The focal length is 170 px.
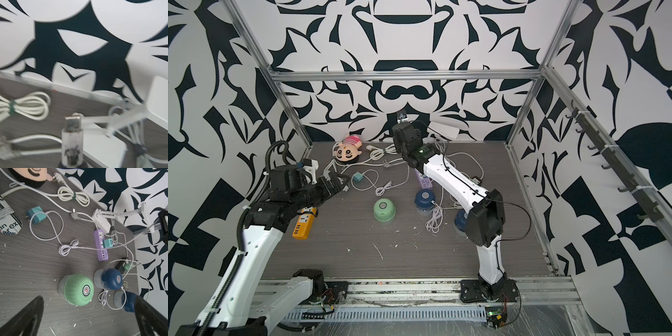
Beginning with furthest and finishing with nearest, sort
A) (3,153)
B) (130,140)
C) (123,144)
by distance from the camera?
(130,140) → (123,144) → (3,153)

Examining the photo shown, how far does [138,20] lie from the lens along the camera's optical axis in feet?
1.131

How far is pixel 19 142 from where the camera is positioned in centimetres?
38.9

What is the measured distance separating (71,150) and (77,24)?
1.064 ft

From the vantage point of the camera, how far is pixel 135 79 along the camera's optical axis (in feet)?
1.520

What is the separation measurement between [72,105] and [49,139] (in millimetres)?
107

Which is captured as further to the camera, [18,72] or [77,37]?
[18,72]

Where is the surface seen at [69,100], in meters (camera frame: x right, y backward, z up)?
(-0.044, -0.482, -0.042)

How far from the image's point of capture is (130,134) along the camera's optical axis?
0.448 meters

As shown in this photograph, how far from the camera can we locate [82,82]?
19.50 inches

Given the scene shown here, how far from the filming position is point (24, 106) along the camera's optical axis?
1.374 feet

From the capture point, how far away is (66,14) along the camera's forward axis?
1.161 feet

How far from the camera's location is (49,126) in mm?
424

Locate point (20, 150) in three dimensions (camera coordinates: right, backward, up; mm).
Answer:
(-141, -374, -136)

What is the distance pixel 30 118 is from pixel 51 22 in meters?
0.224

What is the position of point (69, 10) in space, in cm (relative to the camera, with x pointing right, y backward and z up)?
(-3.1, -34.6, 14.5)

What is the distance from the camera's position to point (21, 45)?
0.428m

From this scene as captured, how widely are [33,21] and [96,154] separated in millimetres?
311

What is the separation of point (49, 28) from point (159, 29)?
0.786 feet

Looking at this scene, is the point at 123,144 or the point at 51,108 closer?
the point at 123,144

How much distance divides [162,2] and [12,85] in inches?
16.34

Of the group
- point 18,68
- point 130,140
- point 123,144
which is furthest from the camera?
point 18,68

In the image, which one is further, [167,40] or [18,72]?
[18,72]
